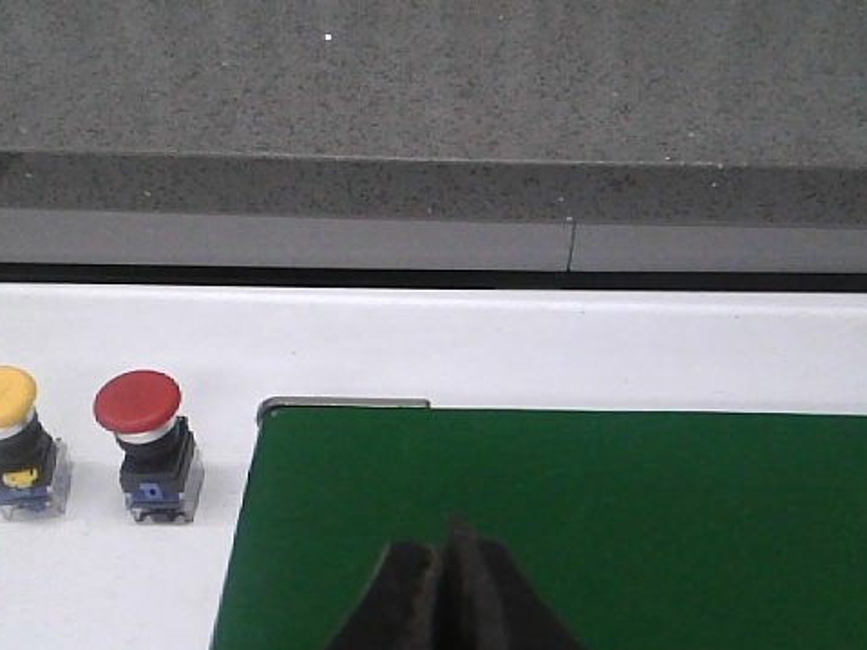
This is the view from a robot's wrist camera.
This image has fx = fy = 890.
### To centre the red button at (136, 402) in the frame, would a left or right pan of the camera help?
left

### Is the red button at (136, 402) neither left of the centre nor in the exact middle of the photo?
no

